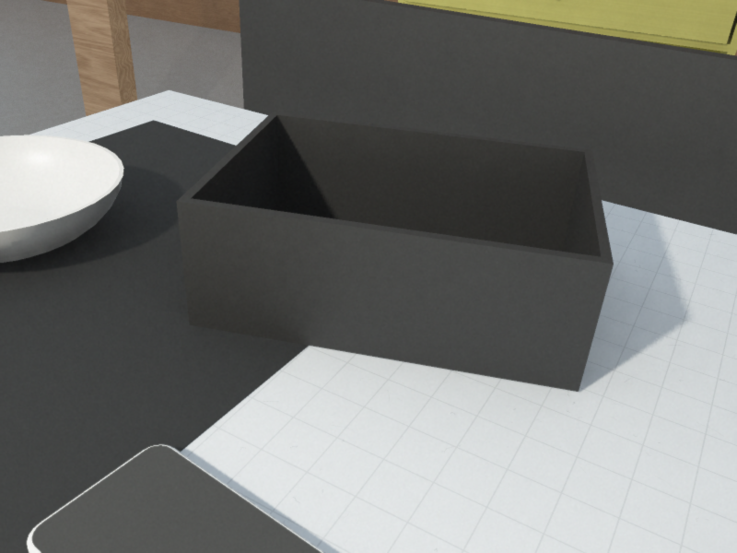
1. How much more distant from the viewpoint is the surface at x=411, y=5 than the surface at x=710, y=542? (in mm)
around 486 millimeters
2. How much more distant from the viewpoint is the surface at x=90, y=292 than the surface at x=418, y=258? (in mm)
around 81 millimeters
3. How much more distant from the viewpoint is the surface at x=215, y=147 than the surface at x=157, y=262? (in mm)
around 185 millimeters
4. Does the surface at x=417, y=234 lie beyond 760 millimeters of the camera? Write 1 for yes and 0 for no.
0
